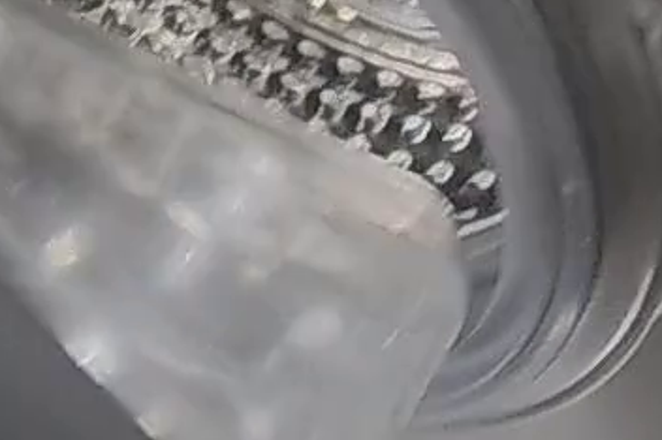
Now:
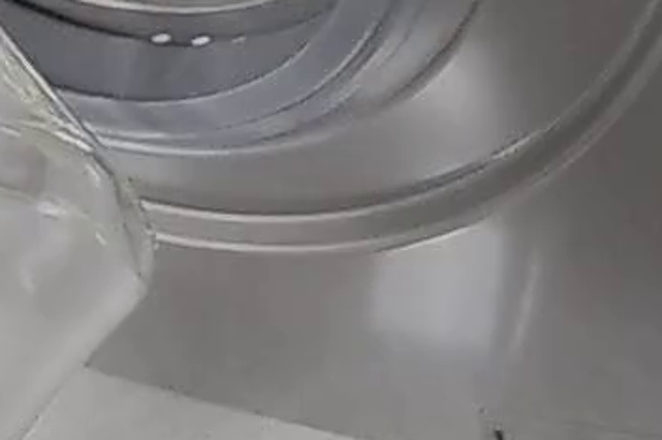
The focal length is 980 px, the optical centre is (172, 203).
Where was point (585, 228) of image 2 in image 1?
out of view
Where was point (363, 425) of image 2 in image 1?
out of view
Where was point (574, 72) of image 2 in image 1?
out of view
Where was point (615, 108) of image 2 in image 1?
out of view
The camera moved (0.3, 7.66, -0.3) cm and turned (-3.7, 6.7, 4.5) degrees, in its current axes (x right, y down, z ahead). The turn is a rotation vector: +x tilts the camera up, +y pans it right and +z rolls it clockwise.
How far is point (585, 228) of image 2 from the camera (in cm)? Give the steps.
Match in image 1: out of view, so can't triangulate
Depth ≈ 32.1 cm
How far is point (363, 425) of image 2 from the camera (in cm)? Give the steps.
Match in image 1: out of view, so can't triangulate
Depth ≈ 55.6 cm
